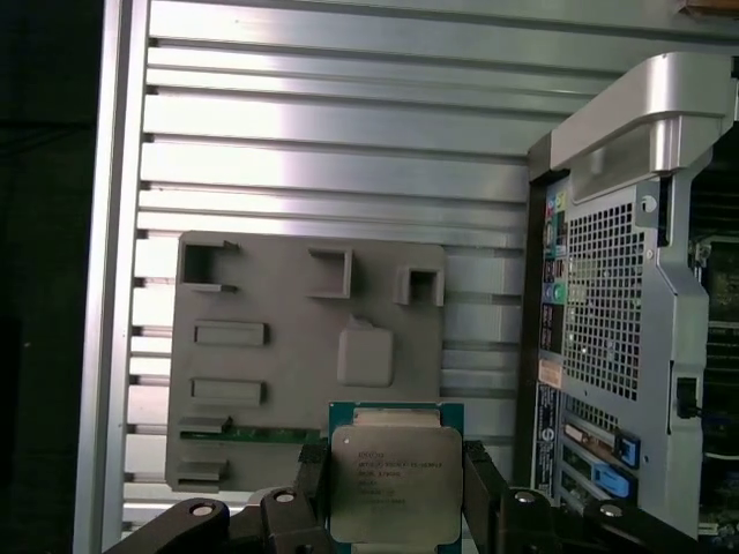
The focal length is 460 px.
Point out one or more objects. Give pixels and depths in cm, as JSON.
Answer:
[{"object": "cpu", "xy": [394, 491], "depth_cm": 14.7}]

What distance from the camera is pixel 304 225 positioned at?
1.248 feet

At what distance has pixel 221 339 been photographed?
0.359 metres

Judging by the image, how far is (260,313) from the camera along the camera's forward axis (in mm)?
371

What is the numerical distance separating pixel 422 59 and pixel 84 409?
40.3 cm

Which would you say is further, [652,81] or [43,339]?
[43,339]

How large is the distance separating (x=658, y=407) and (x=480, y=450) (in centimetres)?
13.4

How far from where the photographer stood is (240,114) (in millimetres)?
379

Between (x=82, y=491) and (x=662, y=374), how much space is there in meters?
0.422

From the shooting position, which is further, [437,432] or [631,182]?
[631,182]

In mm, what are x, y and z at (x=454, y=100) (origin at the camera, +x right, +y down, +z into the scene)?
(74, -153, 387)

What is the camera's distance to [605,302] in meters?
0.280

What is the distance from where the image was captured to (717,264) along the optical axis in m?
0.372

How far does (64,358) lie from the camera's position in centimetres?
118.0

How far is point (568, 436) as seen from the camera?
0.349 metres

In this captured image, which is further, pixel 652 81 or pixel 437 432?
pixel 652 81

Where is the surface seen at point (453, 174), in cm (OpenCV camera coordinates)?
(7.2, -9.0, 38.6)

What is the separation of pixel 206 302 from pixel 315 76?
208mm
